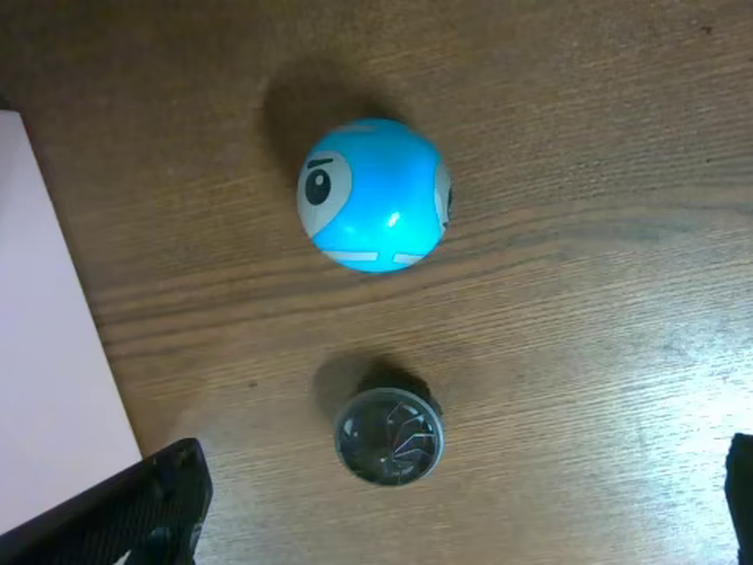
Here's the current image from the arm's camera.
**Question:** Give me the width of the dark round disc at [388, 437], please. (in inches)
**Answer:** Approx. 2.0 in

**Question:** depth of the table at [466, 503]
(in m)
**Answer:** Approx. 0.275 m

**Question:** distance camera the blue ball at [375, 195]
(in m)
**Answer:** Approx. 0.178 m

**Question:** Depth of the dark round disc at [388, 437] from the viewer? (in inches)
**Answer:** Approx. 9.4 in

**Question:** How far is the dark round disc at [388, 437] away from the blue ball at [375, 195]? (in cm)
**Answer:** Approx. 11.9 cm

